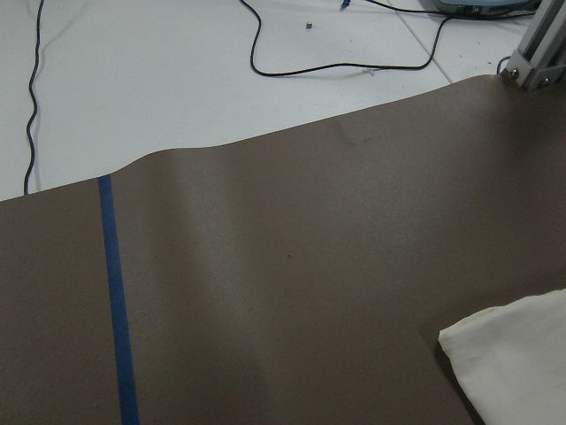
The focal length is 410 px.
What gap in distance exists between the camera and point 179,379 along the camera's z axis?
0.25 metres

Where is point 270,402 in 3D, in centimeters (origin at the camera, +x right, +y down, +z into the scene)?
(-0.8, 11.1, 24.4)

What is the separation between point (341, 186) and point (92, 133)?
1.113 feet

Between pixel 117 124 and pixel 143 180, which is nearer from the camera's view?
pixel 143 180

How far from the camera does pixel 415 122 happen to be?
35.5 cm

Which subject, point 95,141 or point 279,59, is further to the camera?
point 279,59

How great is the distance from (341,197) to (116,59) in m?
0.43

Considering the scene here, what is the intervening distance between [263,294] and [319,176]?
107mm

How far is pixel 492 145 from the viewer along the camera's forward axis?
1.118ft

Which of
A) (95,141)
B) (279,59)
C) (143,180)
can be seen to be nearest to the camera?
(143,180)

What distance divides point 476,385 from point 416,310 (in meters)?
0.05

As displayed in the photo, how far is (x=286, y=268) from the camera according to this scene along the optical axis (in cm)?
28.8

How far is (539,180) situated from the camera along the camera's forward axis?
0.32 meters

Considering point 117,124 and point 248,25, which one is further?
point 248,25

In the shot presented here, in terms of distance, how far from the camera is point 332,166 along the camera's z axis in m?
0.33

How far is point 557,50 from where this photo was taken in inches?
13.20

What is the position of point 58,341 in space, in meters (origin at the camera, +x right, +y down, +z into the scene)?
(-0.145, 0.082, 0.266)

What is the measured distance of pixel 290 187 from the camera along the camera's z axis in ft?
1.06

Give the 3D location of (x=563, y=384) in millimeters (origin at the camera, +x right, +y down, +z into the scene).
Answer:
(167, 101, 243)

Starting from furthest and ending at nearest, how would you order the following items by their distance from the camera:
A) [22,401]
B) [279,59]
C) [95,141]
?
1. [279,59]
2. [95,141]
3. [22,401]

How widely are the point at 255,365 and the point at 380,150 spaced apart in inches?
7.69

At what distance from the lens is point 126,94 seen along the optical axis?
0.53m

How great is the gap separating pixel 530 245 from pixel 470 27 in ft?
1.39
